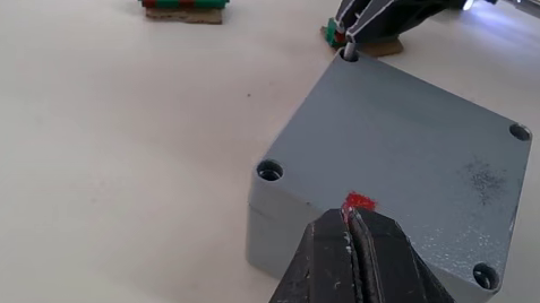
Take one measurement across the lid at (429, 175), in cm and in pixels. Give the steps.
Real size ~ 7.4 cm
Edge pixels: (298, 110), (513, 217)
Apparent size = sqrt((513 - 298)**2 + (217 - 110)**2) = 240 px
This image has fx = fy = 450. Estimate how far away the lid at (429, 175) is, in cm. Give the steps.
Depth = focal length * real size / apparent size = 450 * 7.4 / 240 = 13.9 cm
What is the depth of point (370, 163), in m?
0.136
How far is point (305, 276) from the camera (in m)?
0.071
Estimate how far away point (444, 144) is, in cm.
14.7
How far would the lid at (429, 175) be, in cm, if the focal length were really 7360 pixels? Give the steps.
Depth = focal length * real size / apparent size = 7360 * 7.4 / 240 = 226.9 cm
